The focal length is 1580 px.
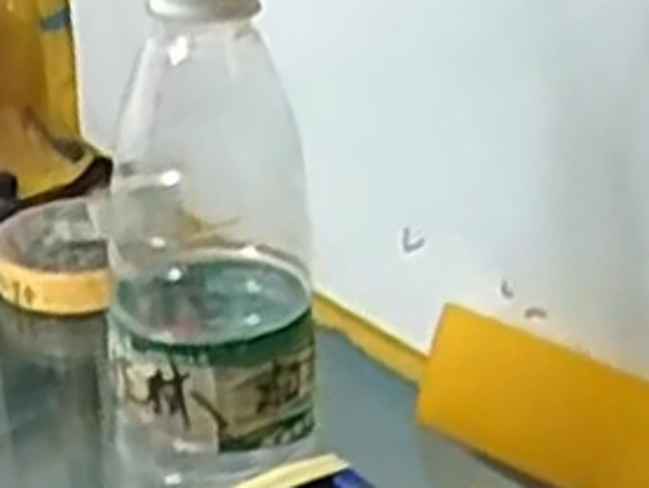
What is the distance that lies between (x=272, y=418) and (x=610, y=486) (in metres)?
0.179

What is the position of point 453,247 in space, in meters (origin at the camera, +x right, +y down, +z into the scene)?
(0.054, 0.002, 0.668)

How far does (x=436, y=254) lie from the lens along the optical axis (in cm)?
67.7

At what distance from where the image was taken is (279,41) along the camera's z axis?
70.8 cm

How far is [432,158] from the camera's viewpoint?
0.661 meters

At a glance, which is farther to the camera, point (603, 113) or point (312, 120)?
point (312, 120)

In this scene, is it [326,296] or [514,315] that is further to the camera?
[326,296]

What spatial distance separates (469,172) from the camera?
2.115 feet

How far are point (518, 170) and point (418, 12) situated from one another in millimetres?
77

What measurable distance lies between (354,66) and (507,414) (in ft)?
0.534

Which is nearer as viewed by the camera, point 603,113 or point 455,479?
point 603,113

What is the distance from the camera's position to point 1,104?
89.6 cm

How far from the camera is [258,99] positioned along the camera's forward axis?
72.8 cm

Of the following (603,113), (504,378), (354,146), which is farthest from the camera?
(354,146)

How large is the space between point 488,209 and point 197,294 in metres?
0.155

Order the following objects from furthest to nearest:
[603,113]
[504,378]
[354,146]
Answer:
1. [354,146]
2. [504,378]
3. [603,113]

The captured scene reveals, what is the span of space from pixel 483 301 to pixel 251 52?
0.163 metres

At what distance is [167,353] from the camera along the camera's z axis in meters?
0.483

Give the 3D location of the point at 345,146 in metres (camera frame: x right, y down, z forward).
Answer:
(0.009, -0.043, 0.701)

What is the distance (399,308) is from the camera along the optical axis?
0.705 metres

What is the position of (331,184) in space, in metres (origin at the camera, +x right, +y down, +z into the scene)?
(0.003, -0.027, 0.714)

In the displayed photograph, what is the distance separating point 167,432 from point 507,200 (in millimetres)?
200

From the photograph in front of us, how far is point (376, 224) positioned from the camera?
27.62 inches
